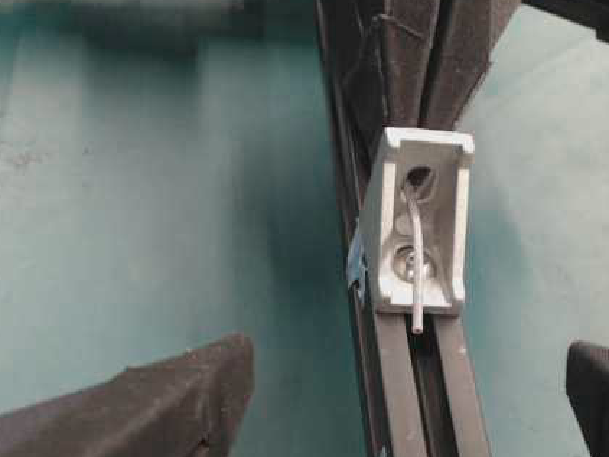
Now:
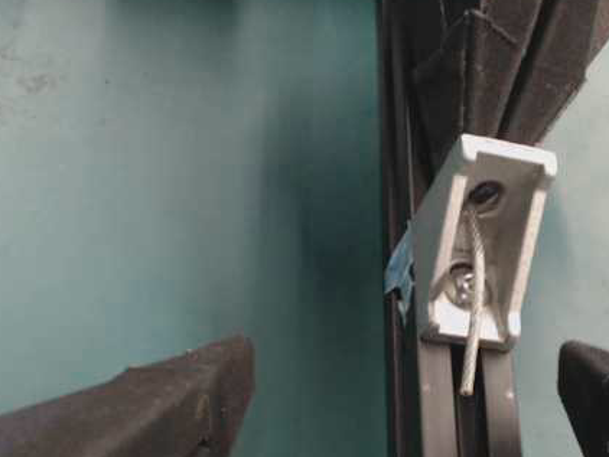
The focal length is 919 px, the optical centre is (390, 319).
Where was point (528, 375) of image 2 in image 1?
[497, 356]
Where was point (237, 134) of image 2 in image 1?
[207, 181]
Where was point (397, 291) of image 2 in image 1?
[356, 283]
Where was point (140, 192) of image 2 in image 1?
[124, 238]
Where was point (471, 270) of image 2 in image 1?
[413, 248]
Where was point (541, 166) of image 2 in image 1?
[460, 146]
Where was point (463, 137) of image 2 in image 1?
[388, 129]
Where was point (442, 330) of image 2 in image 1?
[394, 301]
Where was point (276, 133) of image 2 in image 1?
[242, 176]
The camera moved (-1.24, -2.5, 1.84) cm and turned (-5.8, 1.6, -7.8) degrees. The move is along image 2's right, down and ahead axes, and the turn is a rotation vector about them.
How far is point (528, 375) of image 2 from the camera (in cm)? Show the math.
In image 1: (497, 356)
Lens distortion: small
With the camera's turn undone = (497, 356) rotated by (5.8, -1.6, 7.8) degrees = (471, 276)
Parallax in y = 276 - 375 = -99 px
Pixels from centre = 276 - 319 = -43 px
Depth = (focal length × move down - pixels from centre × move ahead) / parallax = (919 × (-2.5) - (-43) × 1.84) / (-99) = (-2297.5 - (-79.12)) / (-99) = -2218.38 / (-99) = 22.4 cm
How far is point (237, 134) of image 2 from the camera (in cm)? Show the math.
In image 1: (207, 181)
Lens distortion: small
With the camera's turn undone = (207, 181) rotated by (5.8, -1.6, 7.8) degrees = (203, 57)
Parallax in y = 57 - 134 = -77 px
Pixels from centre = 57 - 319 = -262 px
Depth = (focal length × move down - pixels from centre × move ahead) / parallax = (919 × (-2.5) - (-262) × 1.84) / (-77) = (-2297.5 - (-482.08)) / (-77) = -1815.42 / (-77) = 23.6 cm
